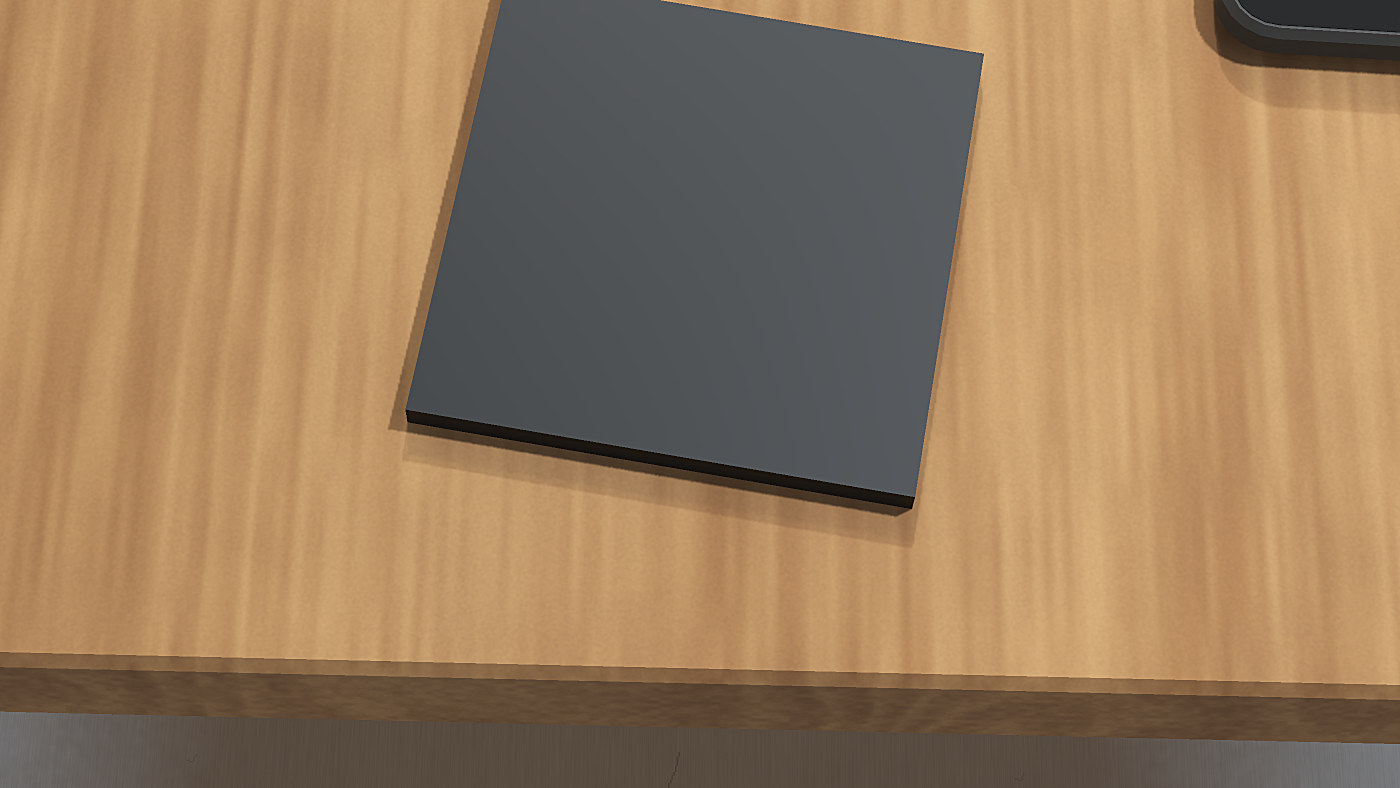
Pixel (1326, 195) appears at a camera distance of 53.3 cm.
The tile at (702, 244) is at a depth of 51.9 cm.
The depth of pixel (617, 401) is 50.7 cm.
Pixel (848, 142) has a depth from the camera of 52.8 cm.
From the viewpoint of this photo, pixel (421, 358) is 50.9 cm away.
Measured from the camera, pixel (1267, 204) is 53.2 cm away.
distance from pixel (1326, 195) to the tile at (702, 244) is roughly 11.4 cm
